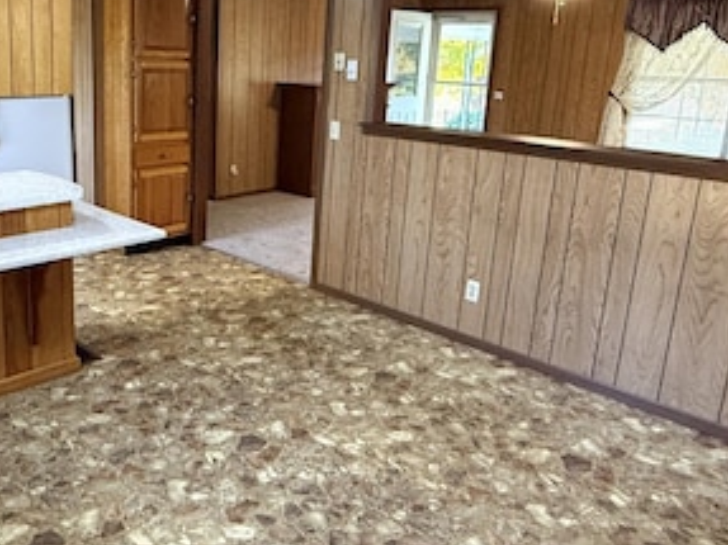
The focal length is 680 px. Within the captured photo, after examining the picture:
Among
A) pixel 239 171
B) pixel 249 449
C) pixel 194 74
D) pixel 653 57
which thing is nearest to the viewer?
pixel 249 449

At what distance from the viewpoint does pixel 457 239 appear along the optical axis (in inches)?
149

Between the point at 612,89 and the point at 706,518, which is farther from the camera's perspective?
the point at 612,89

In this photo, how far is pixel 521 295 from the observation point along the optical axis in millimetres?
3649

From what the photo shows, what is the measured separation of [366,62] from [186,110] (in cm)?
164

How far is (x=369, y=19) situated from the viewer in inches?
149

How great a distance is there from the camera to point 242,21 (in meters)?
6.68

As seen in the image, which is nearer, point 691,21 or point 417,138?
point 417,138

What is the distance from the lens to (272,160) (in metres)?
7.44

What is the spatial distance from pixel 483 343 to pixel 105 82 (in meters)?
2.98

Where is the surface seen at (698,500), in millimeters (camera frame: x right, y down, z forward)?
(1115, 773, 2792)

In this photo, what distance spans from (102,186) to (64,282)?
1.95 m

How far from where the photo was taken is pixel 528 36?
20.6 feet

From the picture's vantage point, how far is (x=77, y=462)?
96.5 inches

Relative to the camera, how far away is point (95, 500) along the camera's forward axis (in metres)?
2.28

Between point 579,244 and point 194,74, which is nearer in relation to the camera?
point 579,244

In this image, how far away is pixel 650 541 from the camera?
8.29ft

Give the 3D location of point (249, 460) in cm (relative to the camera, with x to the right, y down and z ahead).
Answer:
(-45, 69, 262)

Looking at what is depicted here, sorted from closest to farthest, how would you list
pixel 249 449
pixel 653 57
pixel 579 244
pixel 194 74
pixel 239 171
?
pixel 249 449 < pixel 579 244 < pixel 194 74 < pixel 653 57 < pixel 239 171

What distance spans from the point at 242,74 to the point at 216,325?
390 cm

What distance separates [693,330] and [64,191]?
8.90 ft

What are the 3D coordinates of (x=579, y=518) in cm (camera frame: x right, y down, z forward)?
(67, 80, 258)

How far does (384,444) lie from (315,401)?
0.39 m
